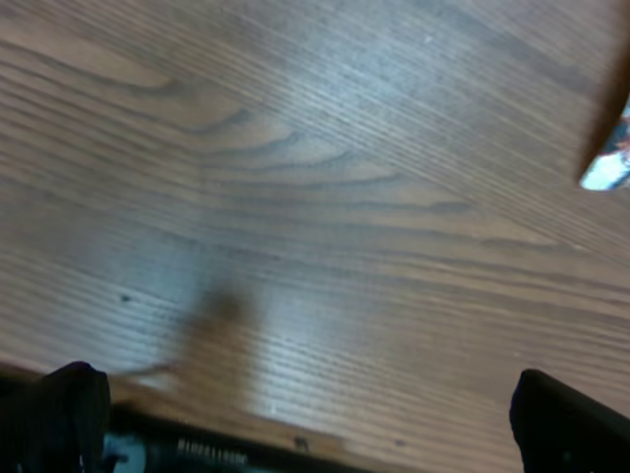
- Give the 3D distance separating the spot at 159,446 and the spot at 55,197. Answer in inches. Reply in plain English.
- 6.2 inches
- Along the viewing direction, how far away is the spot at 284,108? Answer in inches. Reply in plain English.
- I'd say 9.1 inches.
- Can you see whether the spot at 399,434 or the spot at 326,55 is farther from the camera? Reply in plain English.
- The spot at 399,434 is deeper.
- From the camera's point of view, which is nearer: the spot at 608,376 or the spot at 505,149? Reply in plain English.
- The spot at 505,149 is closer.
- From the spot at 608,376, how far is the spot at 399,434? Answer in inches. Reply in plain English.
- Just about 6.3 inches.
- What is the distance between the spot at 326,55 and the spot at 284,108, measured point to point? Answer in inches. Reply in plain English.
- Somewhere around 1.4 inches.
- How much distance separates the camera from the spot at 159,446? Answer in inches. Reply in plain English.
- The depth is 10.1 inches.
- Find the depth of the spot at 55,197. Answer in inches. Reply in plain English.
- I'd estimate 9.0 inches.
